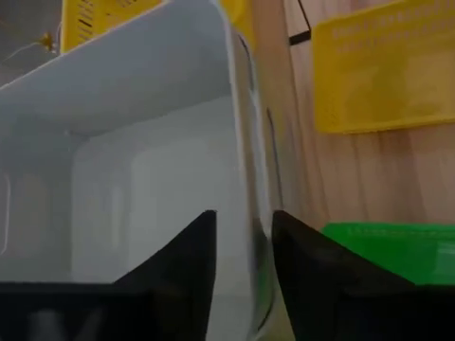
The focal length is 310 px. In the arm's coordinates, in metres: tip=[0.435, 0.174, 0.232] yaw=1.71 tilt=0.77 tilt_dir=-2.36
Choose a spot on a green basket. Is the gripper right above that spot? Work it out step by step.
Green basket: at (448, 255)
Spot straight below the gripper: (250, 226)
Error right in the picture: about 0.077 m
Error up in the picture: about -0.014 m
Picture right, in the arm's axes = (cos(yaw), sin(yaw)) = (cos(1.71), sin(1.71)) = (-0.139, 0.990)
Picture up, in the arm's axes = (-sin(yaw), cos(yaw)) = (-0.990, -0.139)
Move = error right * picture right + error up * picture up = 0.077 * (-0.139, 0.990) + (-0.014) * (-0.990, -0.139) = (0.003, 0.078) m
Goal = tip + move = (0.435, 0.174) + (0.003, 0.078) = (0.438, 0.252) m
Distance to move = sqrt(0.003^2 + 0.078^2) = 0.078 m
Lined up (within 0.02 m)? 0.078 >= 0.02, so no
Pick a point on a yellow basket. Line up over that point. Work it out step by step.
Yellow basket: at (419, 58)
Spot straight below the gripper: (250, 226)
Error right in the picture: about 0.082 m
Error up in the picture: about 0.172 m
Picture right, in the arm's axes = (cos(yaw), sin(yaw)) = (cos(1.71), sin(1.71)) = (-0.139, 0.990)
Picture up, in the arm's axes = (-sin(yaw), cos(yaw)) = (-0.990, -0.139)
Move = error right * picture right + error up * picture up = 0.082 * (-0.139, 0.990) + 0.172 * (-0.990, -0.139) = (-0.182, 0.057) m
Goal = tip + move = (0.435, 0.174) + (-0.182, 0.057) = (0.253, 0.231) m
Distance to move = sqrt((-0.182)^2 + 0.057^2) = 0.191 m
Lined up already (within 0.02 m)? 0.191 >= 0.02, so no
